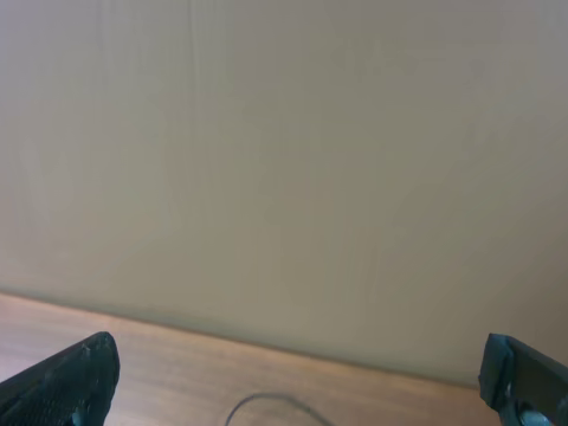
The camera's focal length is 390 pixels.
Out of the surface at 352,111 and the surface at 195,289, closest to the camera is the surface at 352,111.
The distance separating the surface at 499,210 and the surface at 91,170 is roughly 49.4 cm.
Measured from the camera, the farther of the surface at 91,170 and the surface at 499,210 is the surface at 91,170.
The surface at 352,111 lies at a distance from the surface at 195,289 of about 35.3 cm.
